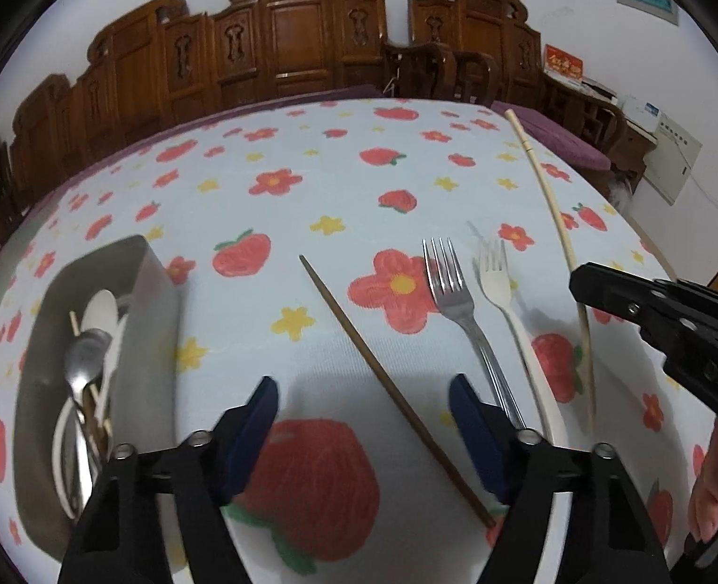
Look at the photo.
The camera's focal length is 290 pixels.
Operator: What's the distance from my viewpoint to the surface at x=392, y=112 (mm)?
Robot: 433 millimeters
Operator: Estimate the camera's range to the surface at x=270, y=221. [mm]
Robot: 238 millimeters
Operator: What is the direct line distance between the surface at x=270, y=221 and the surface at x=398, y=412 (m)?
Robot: 0.185 meters
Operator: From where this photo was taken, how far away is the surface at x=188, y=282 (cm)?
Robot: 19.7 centimeters
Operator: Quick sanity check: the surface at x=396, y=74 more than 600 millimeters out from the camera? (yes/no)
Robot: yes
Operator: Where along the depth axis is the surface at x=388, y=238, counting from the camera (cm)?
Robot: 22.2 centimeters
